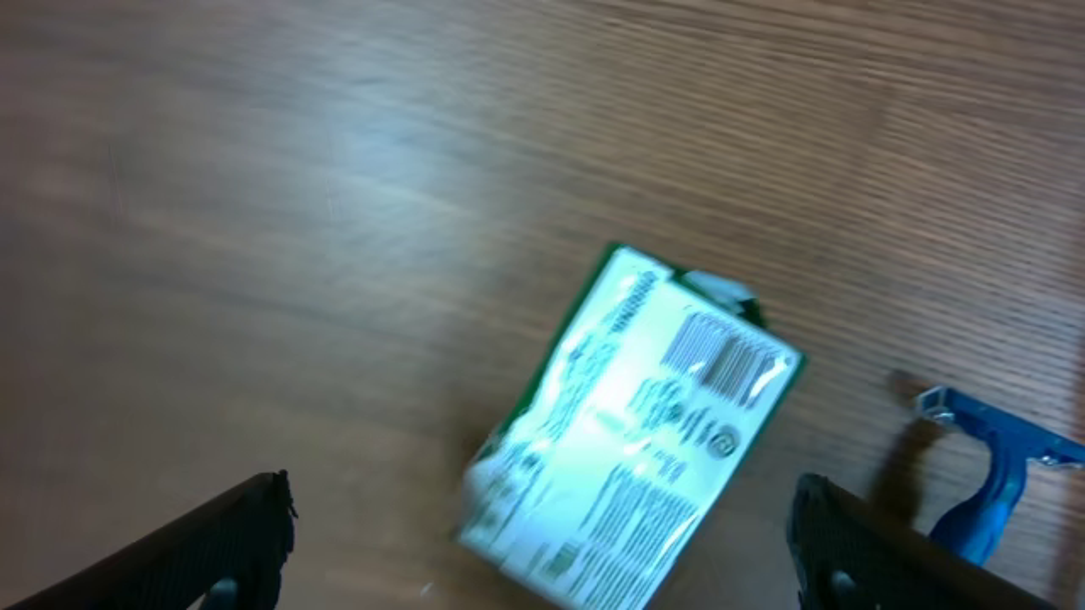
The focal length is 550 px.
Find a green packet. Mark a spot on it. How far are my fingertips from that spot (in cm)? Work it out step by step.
Where the fingertips would meet: pixel (537, 501), depth ~ 9.5 cm
Green packet: pixel (597, 476), depth ~ 13.7 cm
Forward = object depth - fingertip depth = 13.7 - 9.5 = 4.2 cm
Right of the fingertips ~ 1.4 cm
Down from the fingertips ~ 0.9 cm
Distance = sqrt(forward**2 + right**2 + down**2) = sqrt(4.2**2 + 1.4**2 + 0.9**2) = 4.5 cm
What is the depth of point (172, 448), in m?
0.167
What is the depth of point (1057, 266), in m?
0.154
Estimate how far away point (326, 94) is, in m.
0.155
